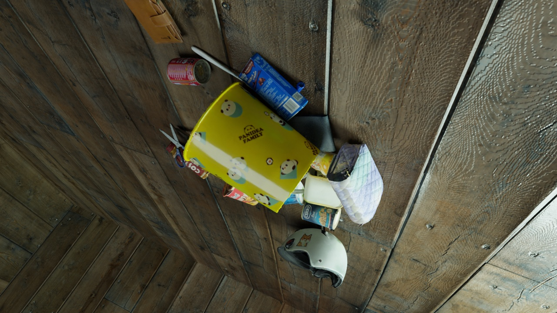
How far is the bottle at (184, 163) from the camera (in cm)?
143.9
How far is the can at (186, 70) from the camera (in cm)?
98.5
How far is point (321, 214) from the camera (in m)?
1.252
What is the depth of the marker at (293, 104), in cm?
94.2
